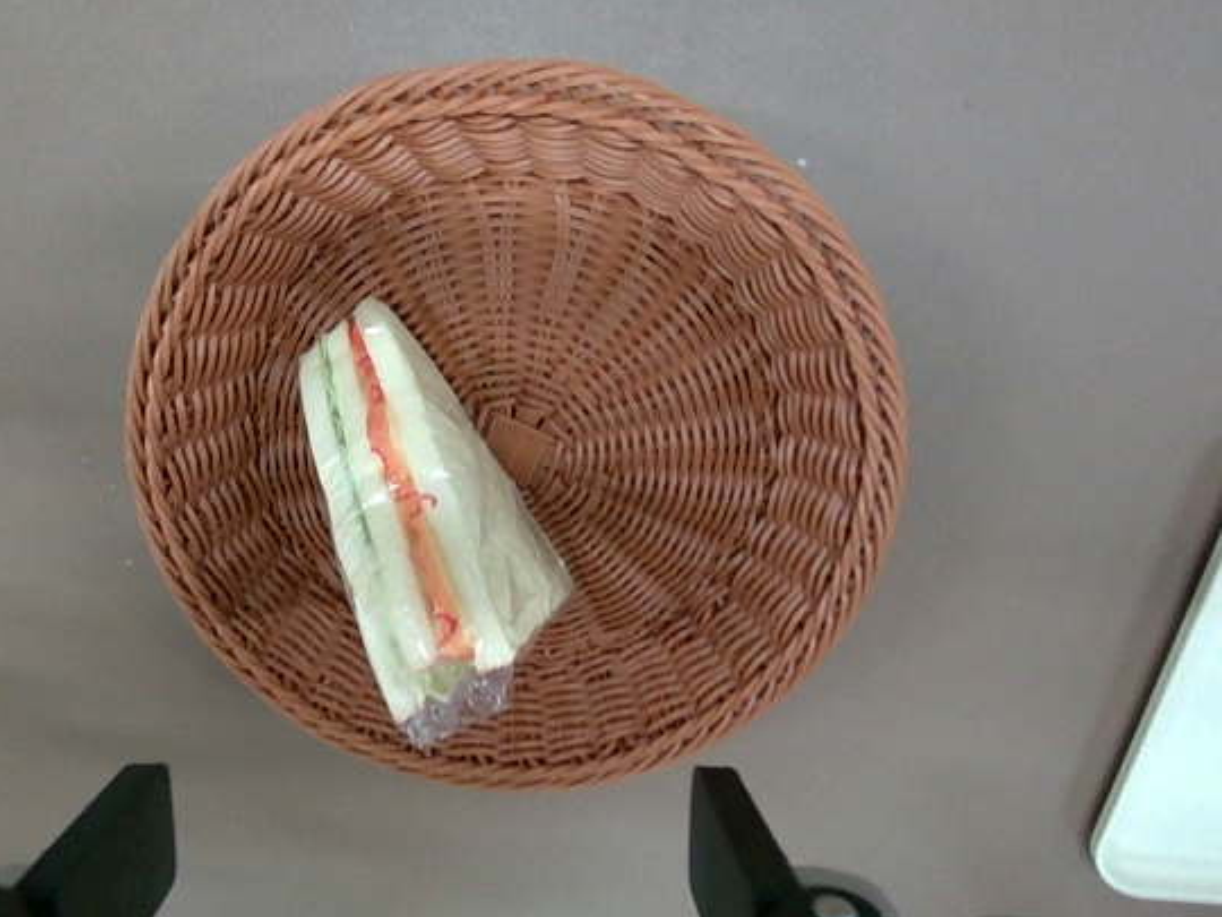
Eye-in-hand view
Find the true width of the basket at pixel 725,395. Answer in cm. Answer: 28.6 cm
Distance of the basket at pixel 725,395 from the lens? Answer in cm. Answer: 35.6 cm
